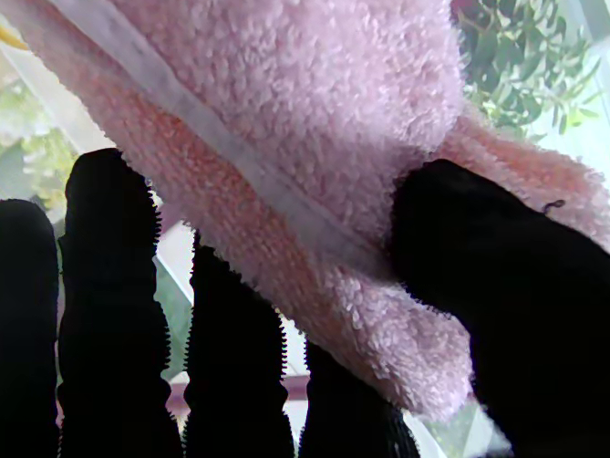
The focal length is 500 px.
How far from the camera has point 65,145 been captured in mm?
484

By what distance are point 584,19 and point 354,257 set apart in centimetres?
81.1

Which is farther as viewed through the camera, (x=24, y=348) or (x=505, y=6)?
(x=505, y=6)

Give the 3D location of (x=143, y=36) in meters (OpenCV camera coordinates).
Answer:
(-0.022, -0.026, 0.066)

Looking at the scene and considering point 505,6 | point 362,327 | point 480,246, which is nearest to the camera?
point 480,246

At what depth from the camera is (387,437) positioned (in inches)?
3.99

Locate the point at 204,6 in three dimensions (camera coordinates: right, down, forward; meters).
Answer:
(-0.014, -0.030, 0.066)

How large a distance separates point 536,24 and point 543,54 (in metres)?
0.043

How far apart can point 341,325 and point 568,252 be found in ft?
0.139

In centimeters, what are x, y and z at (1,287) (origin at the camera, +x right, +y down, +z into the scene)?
(-5.6, 1.1, 8.6)

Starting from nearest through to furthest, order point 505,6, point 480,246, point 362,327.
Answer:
1. point 480,246
2. point 362,327
3. point 505,6

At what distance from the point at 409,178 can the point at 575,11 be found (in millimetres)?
790

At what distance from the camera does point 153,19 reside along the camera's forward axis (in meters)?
0.066

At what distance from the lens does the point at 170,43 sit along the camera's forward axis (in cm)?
6.8

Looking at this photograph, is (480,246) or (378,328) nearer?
(480,246)

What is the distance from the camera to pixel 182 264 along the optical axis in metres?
0.528

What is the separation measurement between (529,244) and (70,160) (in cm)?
50.0

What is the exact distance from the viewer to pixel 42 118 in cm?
47.7

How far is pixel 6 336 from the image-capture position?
84 millimetres

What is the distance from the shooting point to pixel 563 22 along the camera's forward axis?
733 mm

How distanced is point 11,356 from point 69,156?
1.488 feet

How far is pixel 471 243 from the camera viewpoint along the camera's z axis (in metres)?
0.072
